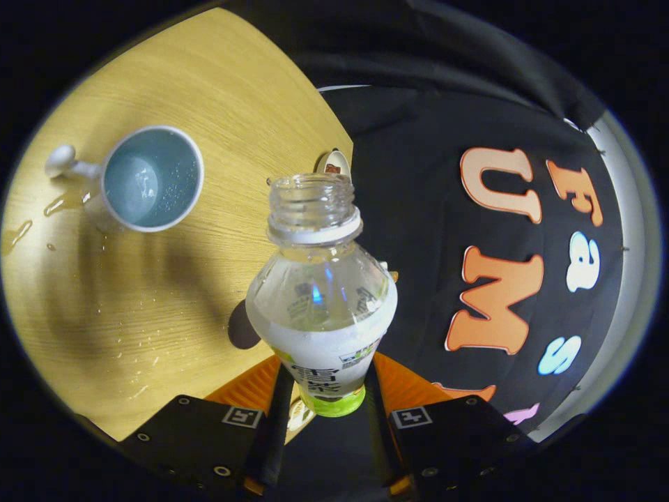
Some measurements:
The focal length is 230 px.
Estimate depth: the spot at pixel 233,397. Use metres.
~0.078 m
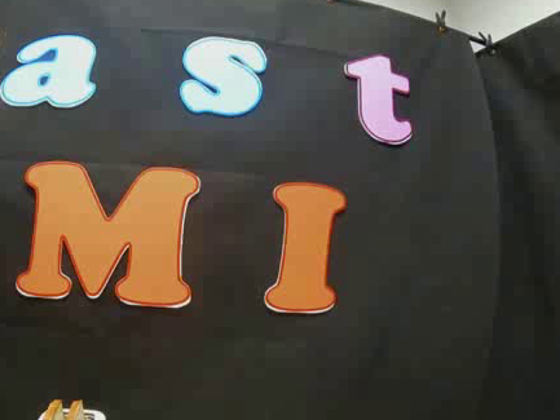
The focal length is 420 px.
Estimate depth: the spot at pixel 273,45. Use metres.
~0.938 m
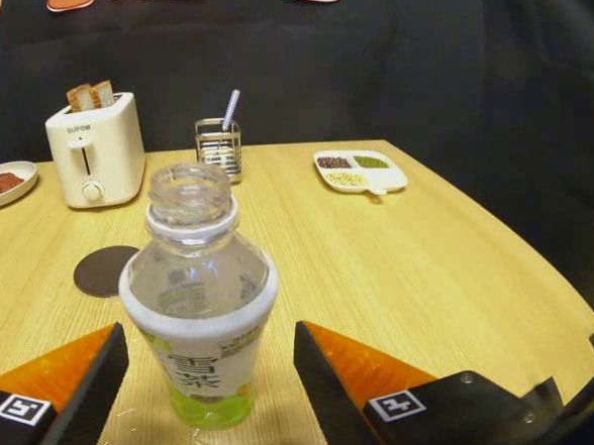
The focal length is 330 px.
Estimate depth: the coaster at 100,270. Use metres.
~0.281 m
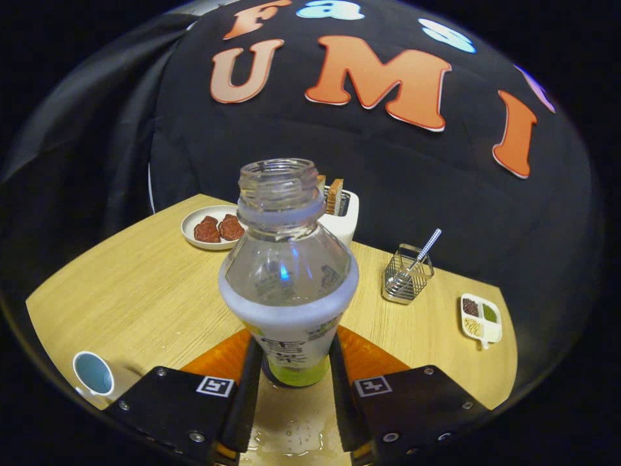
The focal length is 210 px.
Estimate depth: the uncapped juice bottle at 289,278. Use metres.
~0.073 m
